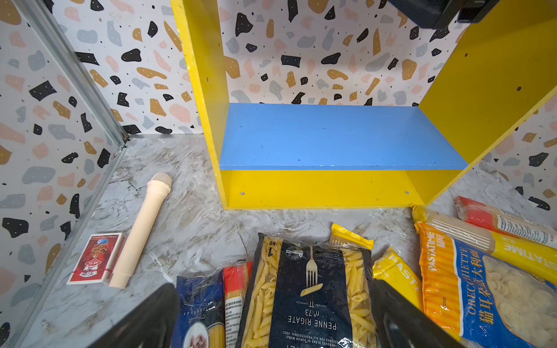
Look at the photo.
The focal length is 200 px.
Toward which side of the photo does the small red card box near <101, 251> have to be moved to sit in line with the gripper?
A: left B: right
B
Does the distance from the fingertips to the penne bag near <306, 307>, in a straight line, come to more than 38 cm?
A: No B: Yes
A
